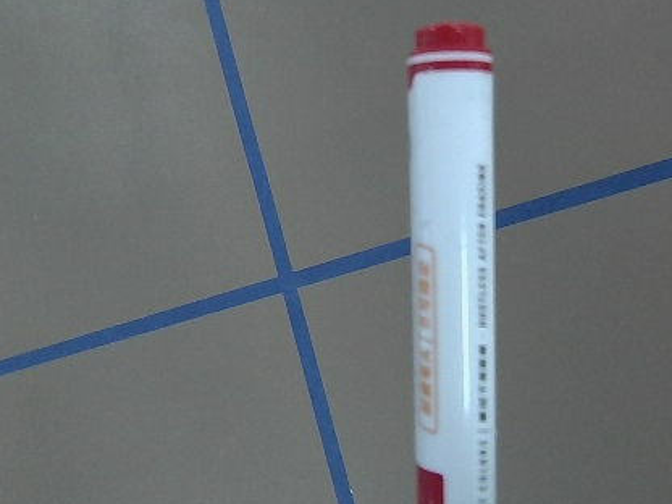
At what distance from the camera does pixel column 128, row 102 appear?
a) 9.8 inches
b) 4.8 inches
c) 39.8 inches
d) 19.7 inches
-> d
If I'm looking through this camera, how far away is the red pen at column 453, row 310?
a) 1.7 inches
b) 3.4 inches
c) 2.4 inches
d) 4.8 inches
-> d
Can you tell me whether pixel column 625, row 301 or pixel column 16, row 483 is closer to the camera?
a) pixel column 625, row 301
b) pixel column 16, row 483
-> a
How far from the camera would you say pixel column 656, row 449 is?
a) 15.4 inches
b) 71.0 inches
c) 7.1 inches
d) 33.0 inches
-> a
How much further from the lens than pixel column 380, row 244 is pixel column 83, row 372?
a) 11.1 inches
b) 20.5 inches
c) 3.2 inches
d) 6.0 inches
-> c
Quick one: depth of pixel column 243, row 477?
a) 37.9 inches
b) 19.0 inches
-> b
